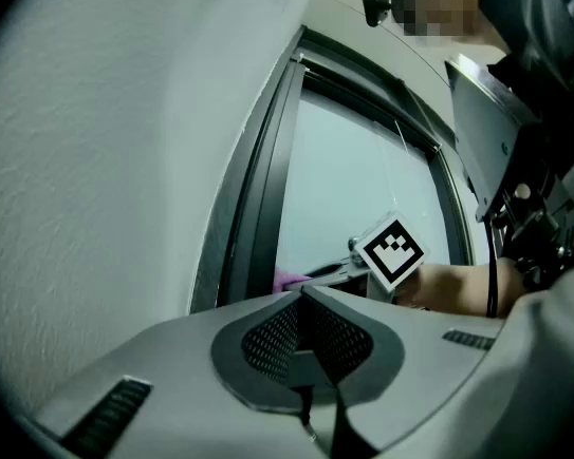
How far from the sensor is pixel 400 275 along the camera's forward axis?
144 millimetres

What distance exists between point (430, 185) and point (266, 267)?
758mm

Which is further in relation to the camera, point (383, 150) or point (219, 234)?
point (383, 150)

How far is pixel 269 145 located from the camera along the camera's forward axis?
0.820ft

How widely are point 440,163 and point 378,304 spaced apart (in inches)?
36.02

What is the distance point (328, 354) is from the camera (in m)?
0.08

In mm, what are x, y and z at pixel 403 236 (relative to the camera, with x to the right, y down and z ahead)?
(123, 10, 145)

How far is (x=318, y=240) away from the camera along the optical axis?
0.33 metres

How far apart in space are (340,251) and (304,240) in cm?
8.6

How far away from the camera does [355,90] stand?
1.441 feet

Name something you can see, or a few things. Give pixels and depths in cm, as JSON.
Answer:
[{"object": "cloth", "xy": [290, 280], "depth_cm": 22.4}]

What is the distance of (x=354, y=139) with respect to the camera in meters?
0.45

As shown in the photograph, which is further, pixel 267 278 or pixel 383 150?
pixel 383 150

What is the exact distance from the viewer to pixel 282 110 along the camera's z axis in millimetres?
281

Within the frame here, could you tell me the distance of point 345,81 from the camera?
419 mm

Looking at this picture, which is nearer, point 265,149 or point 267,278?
point 267,278

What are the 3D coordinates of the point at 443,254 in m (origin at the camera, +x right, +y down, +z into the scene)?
(0.576, 0.110, 0.439)

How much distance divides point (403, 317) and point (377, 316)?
0.51 inches
